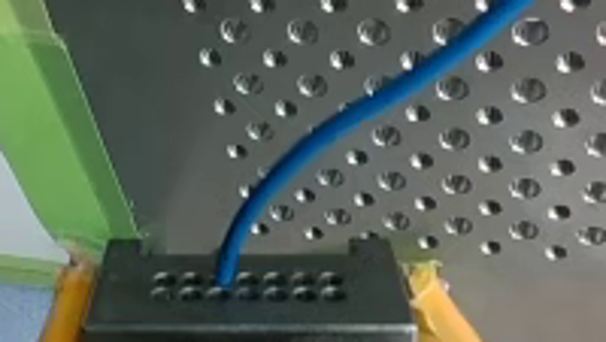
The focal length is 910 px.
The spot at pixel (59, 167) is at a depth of 33.6 cm.
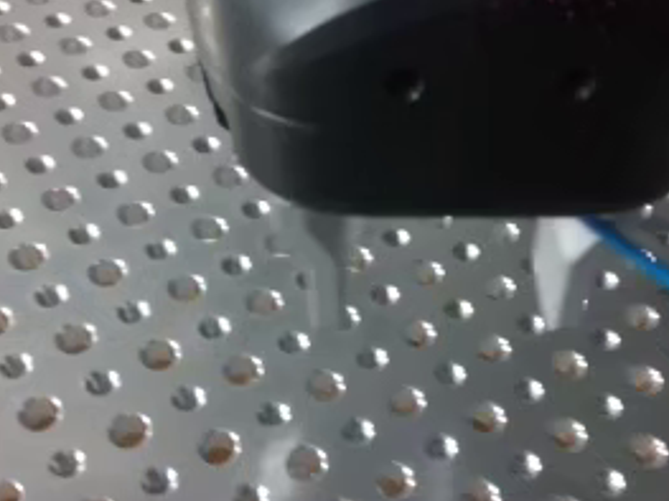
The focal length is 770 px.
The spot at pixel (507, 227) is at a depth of 22.2 cm.
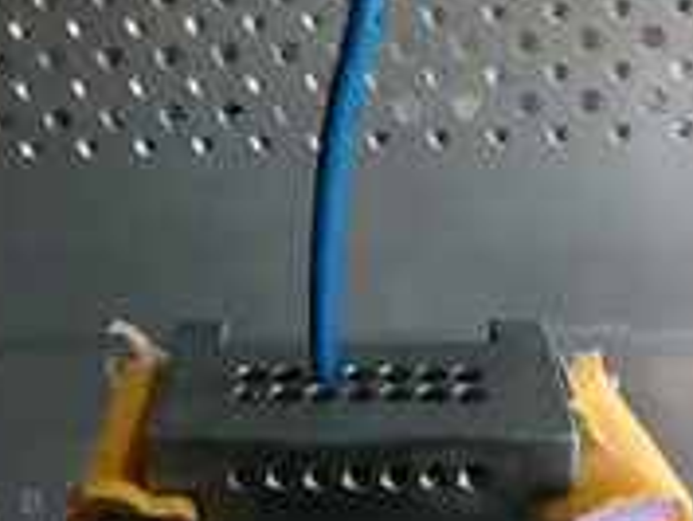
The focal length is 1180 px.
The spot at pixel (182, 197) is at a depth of 40.3 cm.
